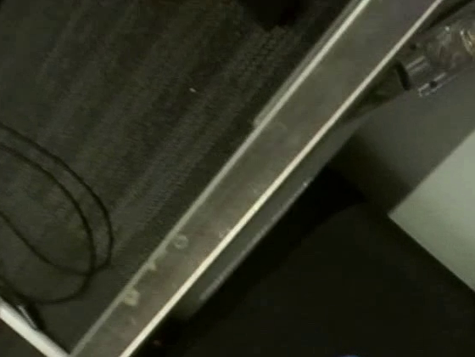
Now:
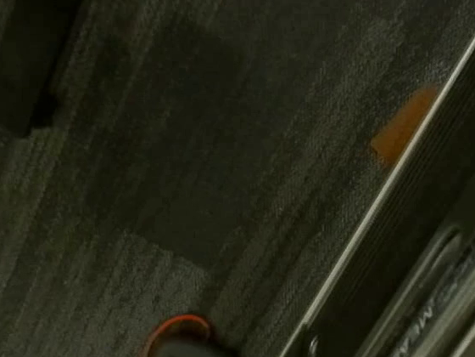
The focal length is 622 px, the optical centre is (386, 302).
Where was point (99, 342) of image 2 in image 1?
hidden
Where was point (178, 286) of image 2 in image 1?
hidden
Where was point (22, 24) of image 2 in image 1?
out of view
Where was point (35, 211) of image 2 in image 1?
[245, 103]
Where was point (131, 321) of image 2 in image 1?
hidden
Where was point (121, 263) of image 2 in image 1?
hidden
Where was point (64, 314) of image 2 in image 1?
hidden
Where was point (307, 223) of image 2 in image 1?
out of view
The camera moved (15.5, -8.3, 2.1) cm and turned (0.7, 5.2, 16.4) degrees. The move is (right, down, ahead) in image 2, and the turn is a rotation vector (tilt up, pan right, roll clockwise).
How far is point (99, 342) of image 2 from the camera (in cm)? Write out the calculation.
Same point in image 1: hidden, so can't triangulate
Depth ≈ 113.3 cm
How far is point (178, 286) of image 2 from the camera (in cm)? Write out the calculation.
Same point in image 1: hidden, so can't triangulate
Depth ≈ 109.3 cm
